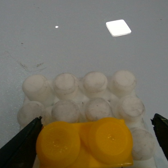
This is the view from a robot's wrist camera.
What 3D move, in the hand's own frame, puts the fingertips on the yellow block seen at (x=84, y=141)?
left by 7 mm, then down by 0 mm, then back by 23 mm

